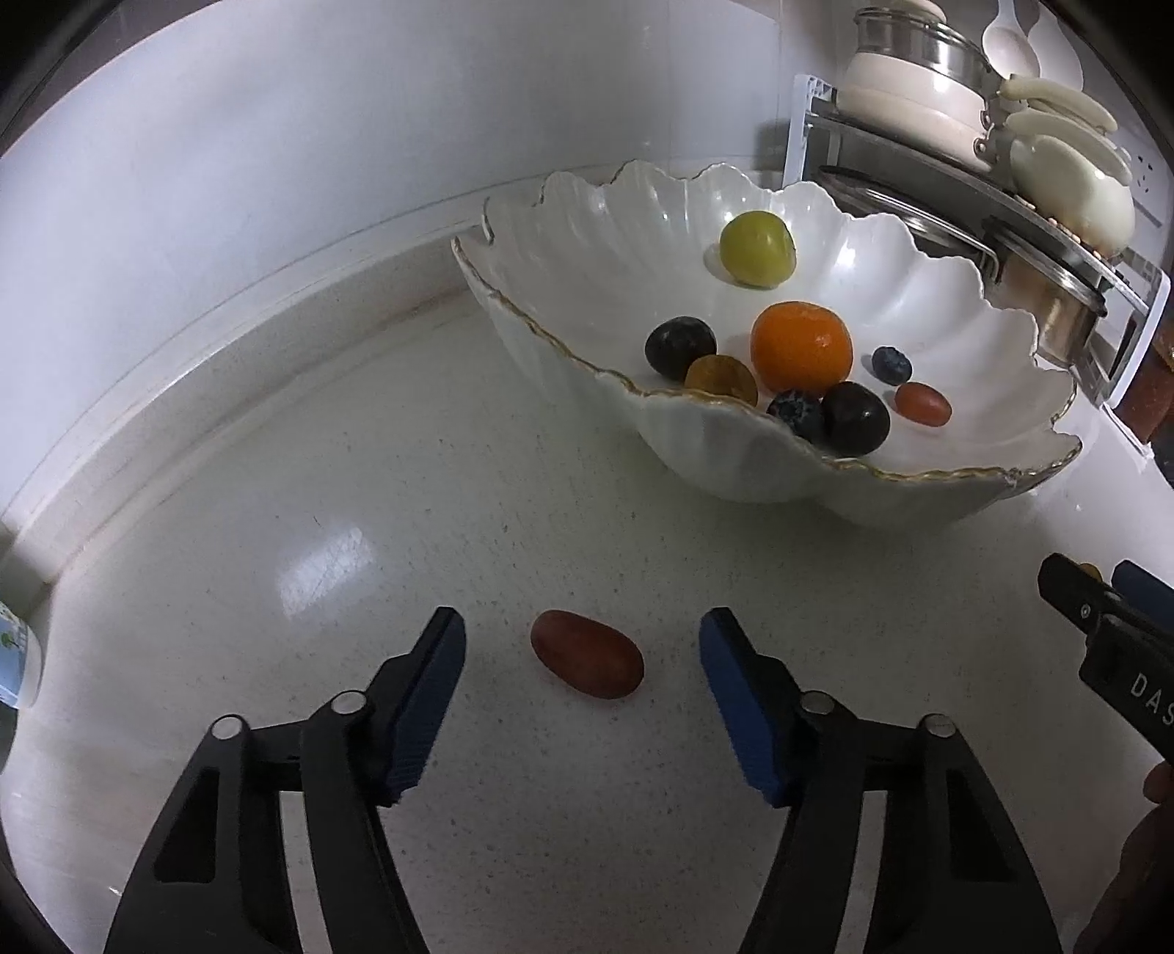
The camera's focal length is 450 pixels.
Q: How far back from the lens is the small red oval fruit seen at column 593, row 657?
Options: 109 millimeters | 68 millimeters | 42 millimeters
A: 109 millimeters
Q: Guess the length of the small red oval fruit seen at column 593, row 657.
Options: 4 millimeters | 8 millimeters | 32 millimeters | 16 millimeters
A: 32 millimeters
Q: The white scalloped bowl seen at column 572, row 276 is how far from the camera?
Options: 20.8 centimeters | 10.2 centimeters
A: 20.8 centimeters
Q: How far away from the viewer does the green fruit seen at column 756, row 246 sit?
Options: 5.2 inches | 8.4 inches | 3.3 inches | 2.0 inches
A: 8.4 inches
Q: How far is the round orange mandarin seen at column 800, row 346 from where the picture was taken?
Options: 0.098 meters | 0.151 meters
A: 0.151 meters
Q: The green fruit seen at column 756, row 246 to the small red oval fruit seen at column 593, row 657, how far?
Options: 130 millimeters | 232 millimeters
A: 232 millimeters
